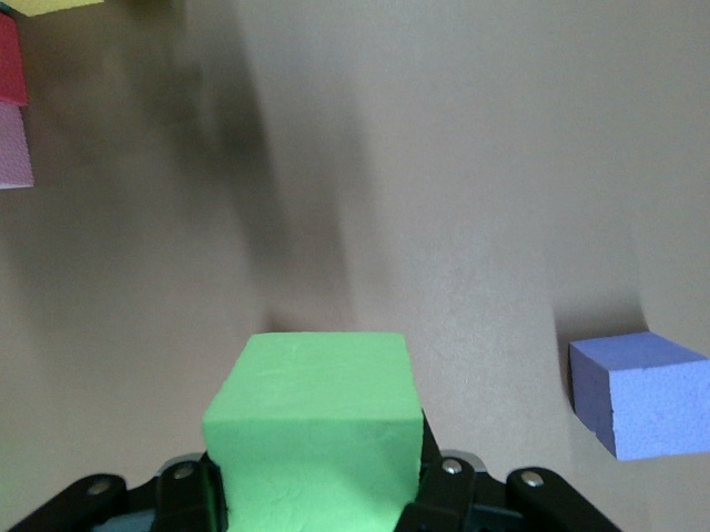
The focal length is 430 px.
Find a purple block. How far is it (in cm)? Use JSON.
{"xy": [643, 392], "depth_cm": 25.4}
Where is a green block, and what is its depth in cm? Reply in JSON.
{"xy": [314, 428], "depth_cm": 11.2}
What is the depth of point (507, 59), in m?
0.294
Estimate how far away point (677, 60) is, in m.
0.287
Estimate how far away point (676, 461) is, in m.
0.319
